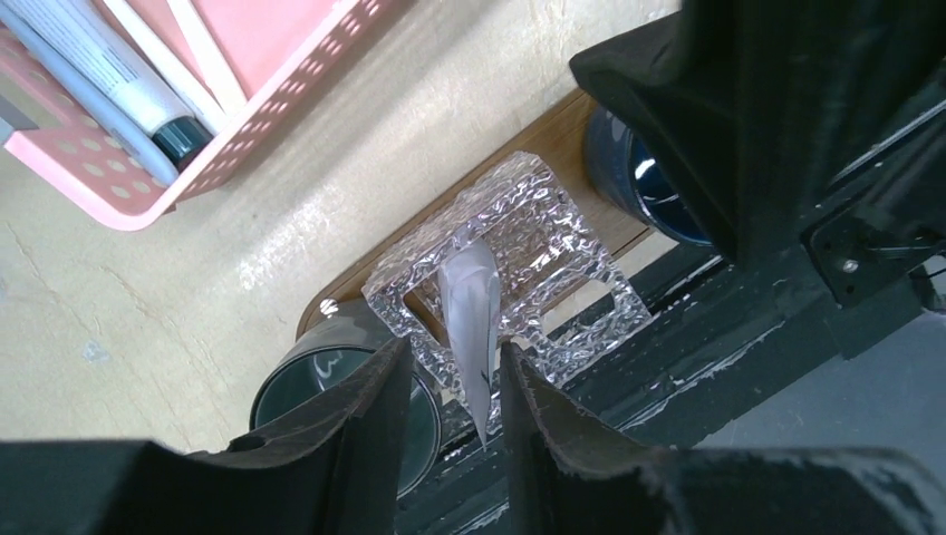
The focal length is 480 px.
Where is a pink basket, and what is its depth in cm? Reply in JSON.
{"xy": [283, 38], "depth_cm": 28.0}
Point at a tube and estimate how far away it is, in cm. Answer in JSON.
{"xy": [67, 22], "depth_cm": 24.8}
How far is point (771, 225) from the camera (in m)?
0.088
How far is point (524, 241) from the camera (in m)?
0.217
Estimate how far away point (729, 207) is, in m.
0.114
